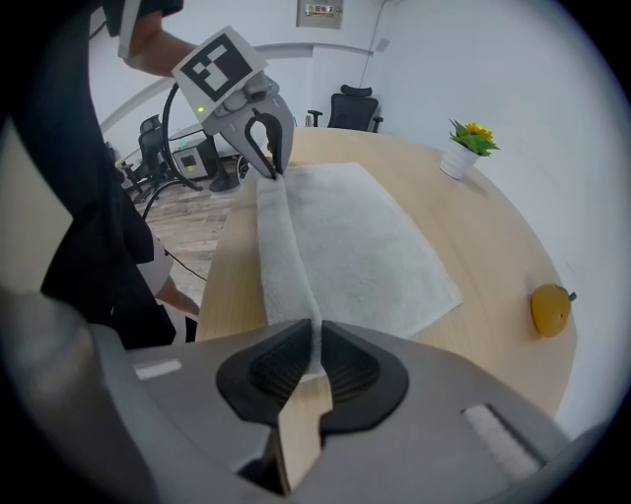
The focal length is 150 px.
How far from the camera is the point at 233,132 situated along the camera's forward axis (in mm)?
147

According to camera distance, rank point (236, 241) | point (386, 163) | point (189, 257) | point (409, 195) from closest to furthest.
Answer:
point (236, 241), point (409, 195), point (386, 163), point (189, 257)

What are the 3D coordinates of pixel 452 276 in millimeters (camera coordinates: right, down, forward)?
(162, 34, 143)

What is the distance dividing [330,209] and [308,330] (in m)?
0.149

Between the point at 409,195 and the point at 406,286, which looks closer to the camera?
the point at 406,286

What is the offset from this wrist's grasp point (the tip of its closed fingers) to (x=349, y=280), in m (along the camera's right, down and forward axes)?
(0.037, -0.022, 0.031)

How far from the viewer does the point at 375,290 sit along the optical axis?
131mm

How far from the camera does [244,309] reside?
117 millimetres

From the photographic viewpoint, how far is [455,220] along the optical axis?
20.6cm

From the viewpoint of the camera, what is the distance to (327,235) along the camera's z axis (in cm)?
16.8

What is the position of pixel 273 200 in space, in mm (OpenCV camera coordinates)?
(-60, -65, 192)

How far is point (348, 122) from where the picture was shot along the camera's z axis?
136.6 centimetres

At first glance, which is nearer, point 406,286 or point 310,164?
point 406,286

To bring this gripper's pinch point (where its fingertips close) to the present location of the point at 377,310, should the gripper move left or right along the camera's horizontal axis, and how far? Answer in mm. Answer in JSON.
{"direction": "right", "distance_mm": 59}

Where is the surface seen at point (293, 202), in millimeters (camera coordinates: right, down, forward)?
(-34, -64, 200)

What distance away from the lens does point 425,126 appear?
30.35 inches

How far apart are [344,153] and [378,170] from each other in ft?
0.334

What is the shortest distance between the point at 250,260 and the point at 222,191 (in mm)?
1846

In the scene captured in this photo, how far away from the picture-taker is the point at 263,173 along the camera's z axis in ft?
0.670

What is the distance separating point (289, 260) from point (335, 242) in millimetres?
54

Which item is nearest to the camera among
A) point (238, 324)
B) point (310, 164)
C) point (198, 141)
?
point (238, 324)

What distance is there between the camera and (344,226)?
0.177 meters

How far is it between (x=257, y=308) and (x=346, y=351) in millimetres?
82

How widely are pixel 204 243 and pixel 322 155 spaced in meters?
1.262

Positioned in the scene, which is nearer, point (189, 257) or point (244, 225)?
point (244, 225)

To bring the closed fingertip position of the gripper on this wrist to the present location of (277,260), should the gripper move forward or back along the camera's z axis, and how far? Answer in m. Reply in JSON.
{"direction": "forward", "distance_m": 0.042}

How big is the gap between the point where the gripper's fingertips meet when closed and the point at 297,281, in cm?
4.0
